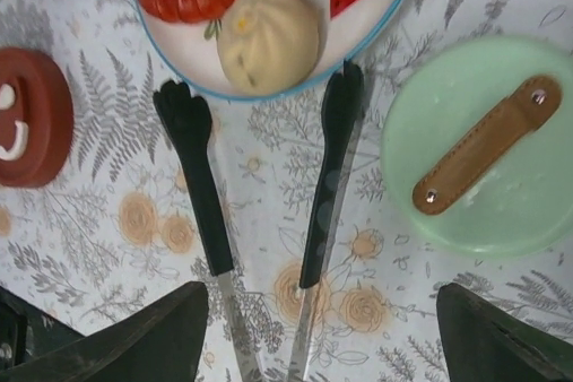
(1) From the tips of the fingers, how far is it to the white plate located at 188,51?
(a) 11.4 cm
(b) 23.0 cm
Solution: b
(2) What is the depth gap between the gripper fingertips and the brown strap located at 521,113, along the approach direction only?
(a) 4.6 cm
(b) 16.7 cm
(c) 8.8 cm
Solution: c
(3) Is the green lid located at 537,192 beyond where the jaws end up after a 4.9 cm advance along their pointing direction?
(a) Yes
(b) No
Solution: a
(4) What lateral offset separates the green lid located at 537,192 from the gripper's fingertips?
(a) right by 9.6 cm
(b) left by 9.6 cm
Solution: a
